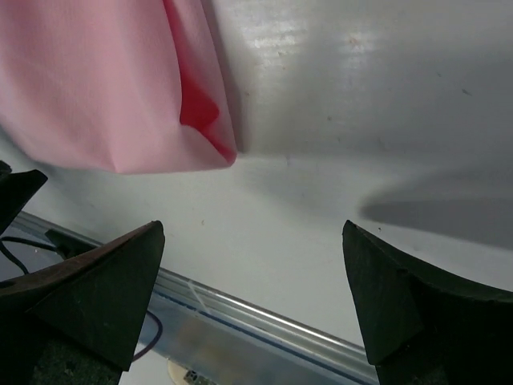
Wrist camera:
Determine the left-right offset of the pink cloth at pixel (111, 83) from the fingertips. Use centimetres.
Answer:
6.5 to the left
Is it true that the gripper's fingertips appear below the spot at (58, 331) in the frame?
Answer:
no
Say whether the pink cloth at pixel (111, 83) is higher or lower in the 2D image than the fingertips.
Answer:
higher
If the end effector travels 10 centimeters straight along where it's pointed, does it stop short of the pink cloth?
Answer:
no
